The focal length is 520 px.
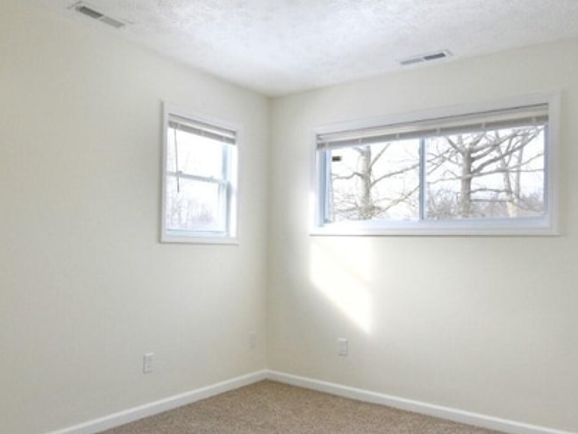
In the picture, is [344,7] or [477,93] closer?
[344,7]

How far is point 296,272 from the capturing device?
14.1 ft

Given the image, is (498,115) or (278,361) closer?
(498,115)

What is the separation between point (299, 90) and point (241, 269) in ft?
5.10

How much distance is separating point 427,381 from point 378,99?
6.82ft

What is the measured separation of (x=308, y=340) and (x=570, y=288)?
1.99 m

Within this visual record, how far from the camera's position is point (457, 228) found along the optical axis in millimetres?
3532

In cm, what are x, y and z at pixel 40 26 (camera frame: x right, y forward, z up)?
(-138, 298, 106)

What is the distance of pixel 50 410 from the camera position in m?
2.96

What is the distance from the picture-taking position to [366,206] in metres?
4.06

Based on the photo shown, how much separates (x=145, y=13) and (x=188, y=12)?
25cm

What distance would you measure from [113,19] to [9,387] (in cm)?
212

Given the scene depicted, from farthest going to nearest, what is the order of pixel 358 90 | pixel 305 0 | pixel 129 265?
pixel 358 90, pixel 129 265, pixel 305 0

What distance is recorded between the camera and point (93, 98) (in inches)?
128

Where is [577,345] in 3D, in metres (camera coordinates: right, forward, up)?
(1.71, 3.03, -0.77)

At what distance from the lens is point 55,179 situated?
3.03 meters

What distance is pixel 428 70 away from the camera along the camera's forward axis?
3.70 meters

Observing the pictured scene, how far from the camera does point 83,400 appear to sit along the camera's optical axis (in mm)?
3125

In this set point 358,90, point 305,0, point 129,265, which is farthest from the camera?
point 358,90

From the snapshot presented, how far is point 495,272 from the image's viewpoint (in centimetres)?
334

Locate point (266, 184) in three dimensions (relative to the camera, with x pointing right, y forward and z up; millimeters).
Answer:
(-187, 4513, 279)

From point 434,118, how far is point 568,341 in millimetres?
1688

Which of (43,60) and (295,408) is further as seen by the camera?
(295,408)
